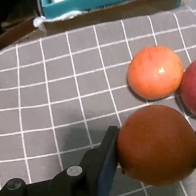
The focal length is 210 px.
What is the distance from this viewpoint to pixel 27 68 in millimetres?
290

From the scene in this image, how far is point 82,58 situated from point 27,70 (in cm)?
8.2

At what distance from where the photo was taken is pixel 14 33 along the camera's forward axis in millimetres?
690

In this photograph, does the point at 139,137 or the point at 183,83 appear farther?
the point at 183,83

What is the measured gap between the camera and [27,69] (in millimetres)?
289

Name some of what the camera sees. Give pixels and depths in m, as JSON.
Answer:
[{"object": "checked tablecloth", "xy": [55, 86], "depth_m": 0.279}]

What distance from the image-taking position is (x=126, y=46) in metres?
0.29

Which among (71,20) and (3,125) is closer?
(3,125)

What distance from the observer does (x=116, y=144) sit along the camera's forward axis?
107mm

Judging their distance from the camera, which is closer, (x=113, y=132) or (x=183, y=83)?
(x=113, y=132)

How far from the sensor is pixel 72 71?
286 millimetres

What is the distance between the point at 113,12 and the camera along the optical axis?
0.45 metres

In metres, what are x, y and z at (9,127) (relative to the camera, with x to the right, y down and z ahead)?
(-0.115, 0.039, 0.248)

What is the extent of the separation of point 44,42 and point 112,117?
145mm

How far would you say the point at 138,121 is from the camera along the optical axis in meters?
0.10

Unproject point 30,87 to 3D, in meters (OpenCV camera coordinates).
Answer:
(-0.095, -0.013, 0.278)

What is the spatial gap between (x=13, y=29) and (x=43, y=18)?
32.4 cm
